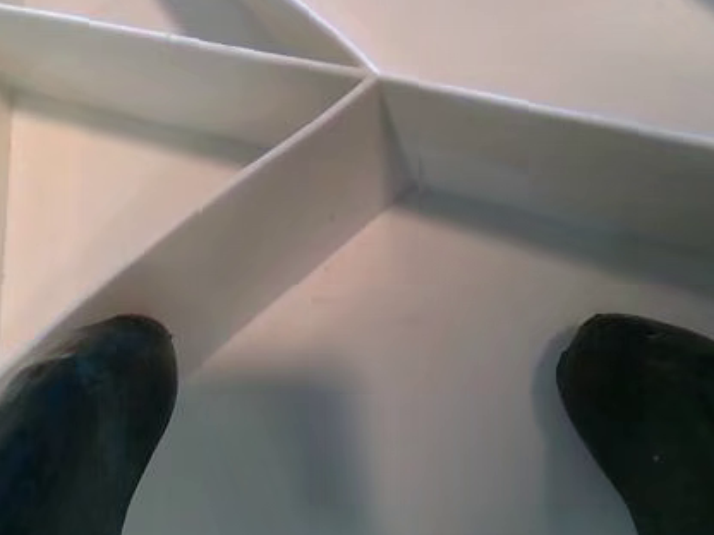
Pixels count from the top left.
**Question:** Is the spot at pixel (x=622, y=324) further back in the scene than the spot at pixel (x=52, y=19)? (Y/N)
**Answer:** N

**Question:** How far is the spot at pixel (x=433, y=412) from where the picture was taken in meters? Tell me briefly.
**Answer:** Around 0.105m.

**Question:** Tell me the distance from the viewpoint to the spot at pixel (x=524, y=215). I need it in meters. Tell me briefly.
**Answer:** About 0.112m from the camera.

